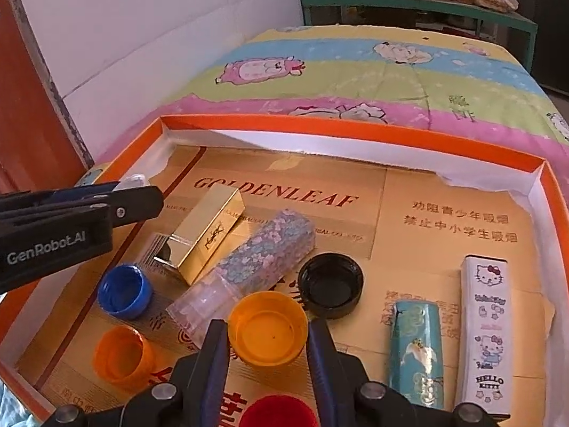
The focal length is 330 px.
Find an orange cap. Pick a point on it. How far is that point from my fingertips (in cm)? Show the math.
Where the fingertips would meet: pixel (273, 333), depth ≈ 12.9 cm
Orange cap: pixel (268, 327), depth ≈ 12.3 cm
Ahead = object depth − fingertip depth = 12.3 − 12.9 = -0.6 cm
Right of the fingertips ≈ -0.2 cm
Down from the fingertips ≈ -0.4 cm
Distance = √(ahead² + right² + down²) = √((-0.6)² + (-0.2)² + (-0.4)²) = 0.7 cm
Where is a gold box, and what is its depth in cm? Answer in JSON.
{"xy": [185, 252], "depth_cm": 16.5}
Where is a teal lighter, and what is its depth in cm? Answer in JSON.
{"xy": [416, 332], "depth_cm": 12.3}
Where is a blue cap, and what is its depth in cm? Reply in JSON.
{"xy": [123, 289], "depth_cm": 17.0}
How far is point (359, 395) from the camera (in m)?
0.076
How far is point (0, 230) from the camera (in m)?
0.076
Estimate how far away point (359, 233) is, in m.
0.178
